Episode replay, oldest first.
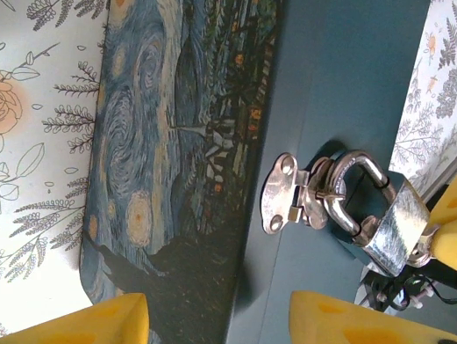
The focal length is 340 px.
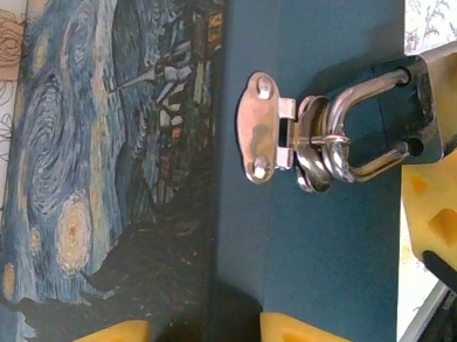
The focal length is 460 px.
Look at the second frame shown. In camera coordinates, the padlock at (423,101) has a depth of 12.1 centimeters.
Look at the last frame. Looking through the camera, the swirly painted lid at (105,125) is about 11.8 centimeters away.
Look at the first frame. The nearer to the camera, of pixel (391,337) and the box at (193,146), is pixel (391,337).
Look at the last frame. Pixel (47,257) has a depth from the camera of 13.7 centimeters.
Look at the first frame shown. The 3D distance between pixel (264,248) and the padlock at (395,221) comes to 5.0 centimeters.
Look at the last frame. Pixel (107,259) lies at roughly 10.9 centimeters from the camera.
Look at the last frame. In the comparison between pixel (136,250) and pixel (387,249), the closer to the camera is pixel (136,250).
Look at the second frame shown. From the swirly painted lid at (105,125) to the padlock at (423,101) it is 8.3 centimeters.
